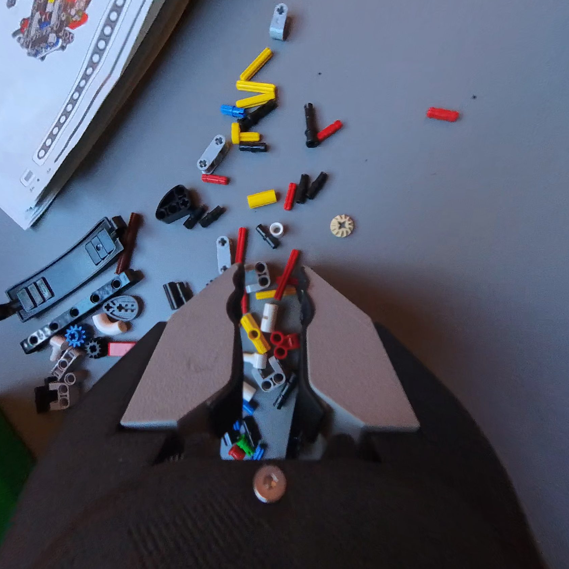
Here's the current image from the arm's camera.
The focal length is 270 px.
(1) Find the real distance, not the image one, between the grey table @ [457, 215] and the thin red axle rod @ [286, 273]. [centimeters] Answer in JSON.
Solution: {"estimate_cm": 10.0}
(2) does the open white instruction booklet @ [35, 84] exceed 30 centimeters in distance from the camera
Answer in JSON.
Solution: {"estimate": false}
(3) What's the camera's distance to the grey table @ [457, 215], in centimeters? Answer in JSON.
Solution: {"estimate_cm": 15.7}
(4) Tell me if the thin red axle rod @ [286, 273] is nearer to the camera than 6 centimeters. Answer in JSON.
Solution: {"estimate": false}
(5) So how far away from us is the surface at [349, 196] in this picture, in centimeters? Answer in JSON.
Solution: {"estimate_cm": 16.2}
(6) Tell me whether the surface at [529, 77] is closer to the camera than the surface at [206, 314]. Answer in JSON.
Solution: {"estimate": false}
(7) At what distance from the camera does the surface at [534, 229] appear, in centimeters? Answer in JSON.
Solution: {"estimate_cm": 15.3}
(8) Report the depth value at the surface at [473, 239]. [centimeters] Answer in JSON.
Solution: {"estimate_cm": 15.5}
